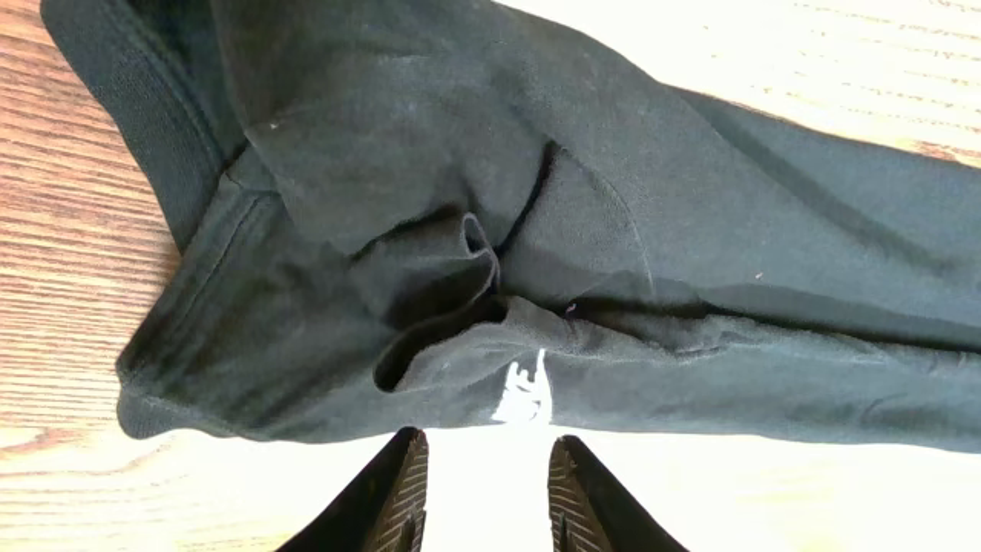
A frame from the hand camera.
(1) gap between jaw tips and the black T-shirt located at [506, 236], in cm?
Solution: Estimated at 8.4 centimeters.
